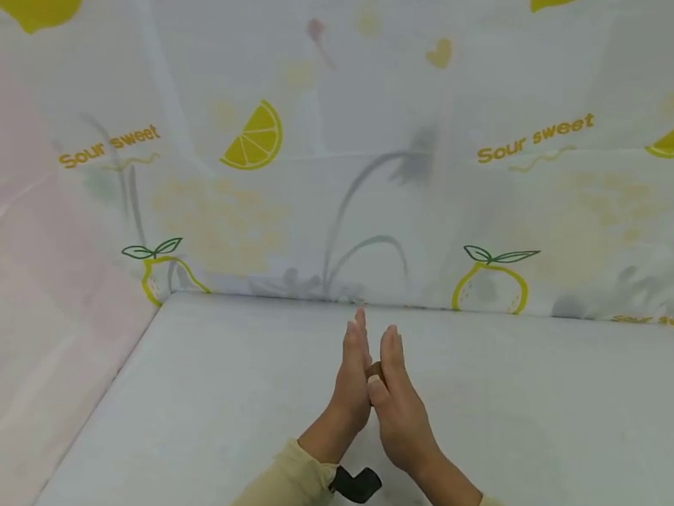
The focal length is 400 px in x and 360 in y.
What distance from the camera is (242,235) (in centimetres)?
67.2

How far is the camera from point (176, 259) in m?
0.773

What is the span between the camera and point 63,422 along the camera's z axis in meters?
0.552

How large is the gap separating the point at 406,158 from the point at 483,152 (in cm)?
10.0

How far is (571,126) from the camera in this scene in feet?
1.787

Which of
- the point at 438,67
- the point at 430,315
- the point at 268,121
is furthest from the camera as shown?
the point at 430,315

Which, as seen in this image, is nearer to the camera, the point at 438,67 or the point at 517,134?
the point at 438,67

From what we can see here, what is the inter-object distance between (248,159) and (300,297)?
0.329 m

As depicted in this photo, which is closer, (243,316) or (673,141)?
(673,141)

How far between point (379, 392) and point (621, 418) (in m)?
0.407

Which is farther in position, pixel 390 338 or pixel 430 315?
pixel 430 315

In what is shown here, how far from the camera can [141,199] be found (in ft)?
2.170

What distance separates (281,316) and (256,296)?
0.086m

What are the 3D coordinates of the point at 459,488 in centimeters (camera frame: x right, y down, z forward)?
(11.7, 25.1, 39.6)

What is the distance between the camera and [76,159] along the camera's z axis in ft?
1.932

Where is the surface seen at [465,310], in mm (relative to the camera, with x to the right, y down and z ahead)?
(242, 121, 775)

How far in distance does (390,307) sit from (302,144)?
0.401m

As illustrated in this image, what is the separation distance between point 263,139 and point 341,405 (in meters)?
0.393

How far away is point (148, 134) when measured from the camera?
22.56 inches

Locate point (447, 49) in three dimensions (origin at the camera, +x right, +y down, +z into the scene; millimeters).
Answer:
(129, -265, 471)

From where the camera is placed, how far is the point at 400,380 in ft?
1.524

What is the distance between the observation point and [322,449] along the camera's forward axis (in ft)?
1.394

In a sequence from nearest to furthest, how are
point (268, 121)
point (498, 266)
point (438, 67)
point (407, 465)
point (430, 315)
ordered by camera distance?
point (407, 465) < point (438, 67) < point (268, 121) < point (498, 266) < point (430, 315)
